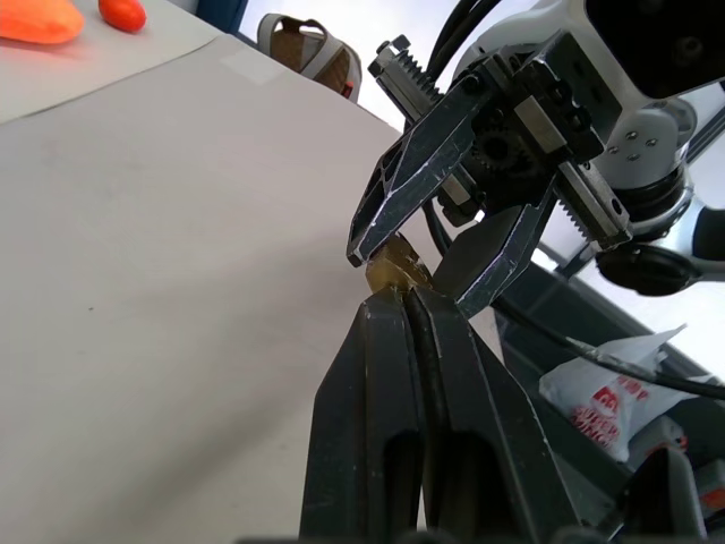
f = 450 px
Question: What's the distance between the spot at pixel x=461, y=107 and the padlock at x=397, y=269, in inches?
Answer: The distance is about 2.3in.

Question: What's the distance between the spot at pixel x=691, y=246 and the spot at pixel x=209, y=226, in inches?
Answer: The distance is about 12.4in.

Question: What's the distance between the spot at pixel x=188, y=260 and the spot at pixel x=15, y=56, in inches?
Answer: The distance is about 9.4in.

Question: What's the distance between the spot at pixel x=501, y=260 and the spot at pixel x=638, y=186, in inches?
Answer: The distance is about 7.0in.

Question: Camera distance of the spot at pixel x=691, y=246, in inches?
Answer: Its depth is about 11.1in.

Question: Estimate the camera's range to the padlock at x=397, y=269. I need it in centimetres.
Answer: It's roughly 10.3cm from the lens.

